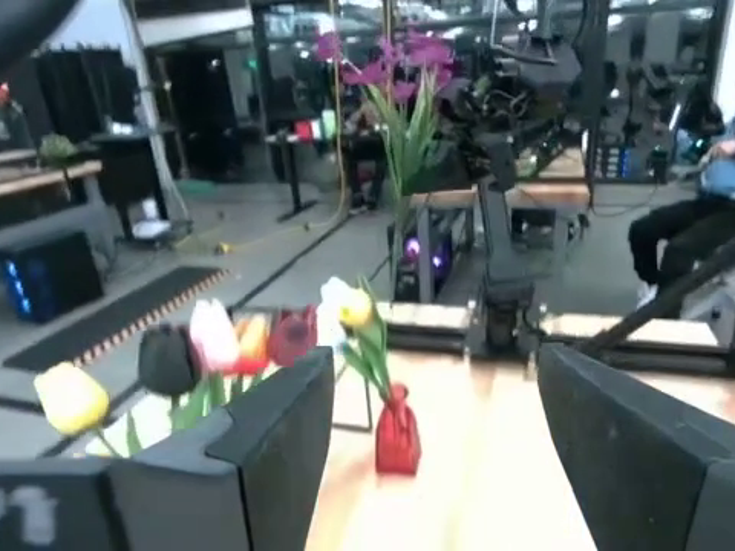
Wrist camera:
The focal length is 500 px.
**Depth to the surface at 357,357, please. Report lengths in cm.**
That's 55.4 centimeters.

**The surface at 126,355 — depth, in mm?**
The camera is 2658 millimeters from the surface at 126,355.

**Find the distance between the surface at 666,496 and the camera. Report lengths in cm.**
The surface at 666,496 sits about 6.2 centimeters away.

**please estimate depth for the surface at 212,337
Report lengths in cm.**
That's 32.5 centimeters.

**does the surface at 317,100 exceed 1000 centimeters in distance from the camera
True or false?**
false

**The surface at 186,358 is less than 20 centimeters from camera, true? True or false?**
false

